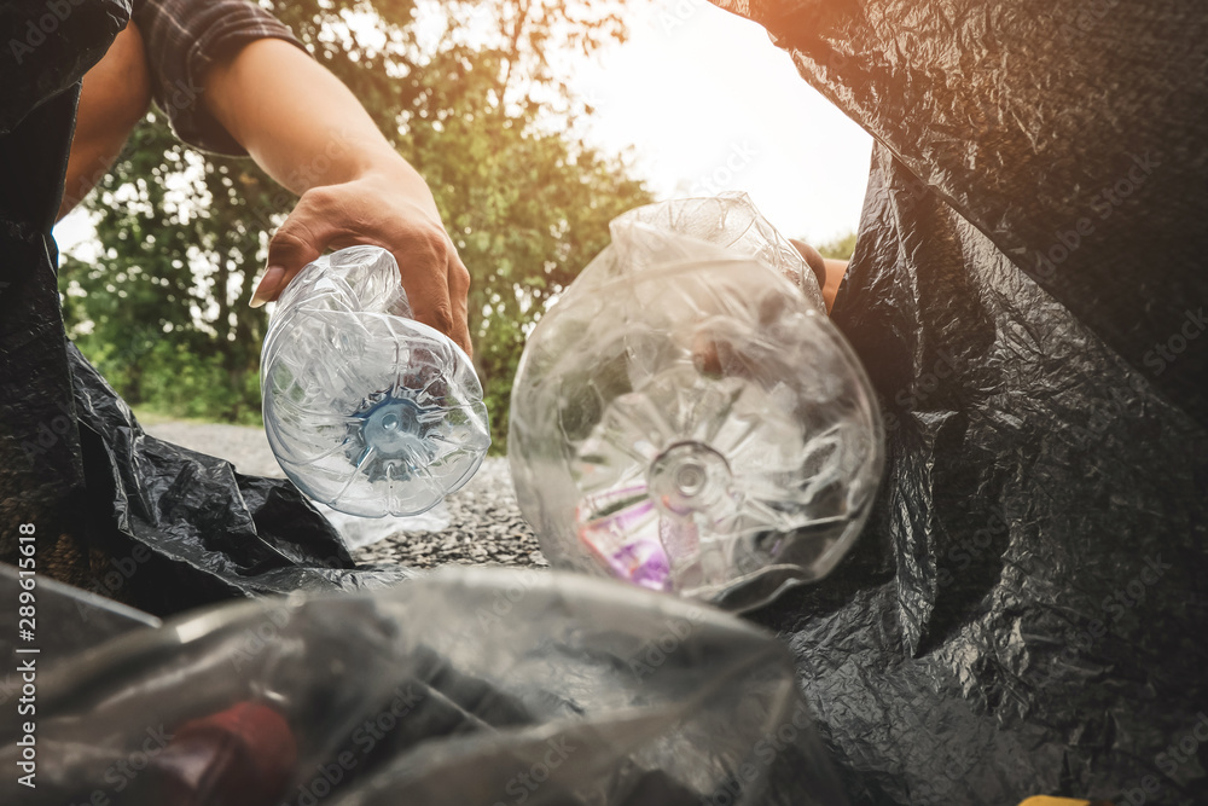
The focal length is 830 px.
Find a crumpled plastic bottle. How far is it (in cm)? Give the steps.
Pixel: (693, 412)
Edge pixels: (657, 206), (733, 608)
Size in the image = √((733 − 657)² + (608 − 206)²) = 409 px
Real size ≈ 11.0 cm
Distance from the camera = focal length × real size ÷ size in the image = 830 × 11.0 ÷ 409 = 22.3 cm
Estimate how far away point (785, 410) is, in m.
0.220
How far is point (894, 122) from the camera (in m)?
0.213
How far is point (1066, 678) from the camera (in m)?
0.191
